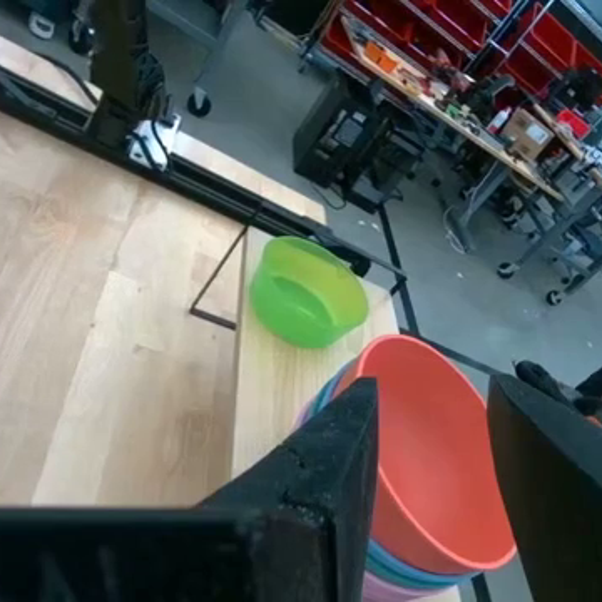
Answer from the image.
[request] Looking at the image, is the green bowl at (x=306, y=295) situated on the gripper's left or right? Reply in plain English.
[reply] For alignment with the green bowl at (x=306, y=295), the direction of travel is left.
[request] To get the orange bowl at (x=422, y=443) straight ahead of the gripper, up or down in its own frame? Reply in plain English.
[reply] To aim directly at the orange bowl at (x=422, y=443), the end effector must shift, in its own frame, down.
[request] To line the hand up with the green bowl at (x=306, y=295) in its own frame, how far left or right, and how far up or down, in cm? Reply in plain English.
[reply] The in-plane displacement from the gripper axis to the green bowl at (x=306, y=295) amounts to 7.8 cm to the left and 12.1 cm down.
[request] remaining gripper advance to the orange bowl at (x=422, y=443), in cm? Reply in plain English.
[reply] Depth-wise, along the approach, the orange bowl at (x=422, y=443) lies in front of the fingers by 21.3 cm.
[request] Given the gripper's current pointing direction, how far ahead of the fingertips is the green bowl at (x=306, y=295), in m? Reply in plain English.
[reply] Ignoring sideways offset, the green bowl at (x=306, y=295) is ahead of the fingertips along the tool axis by 0.409 m.
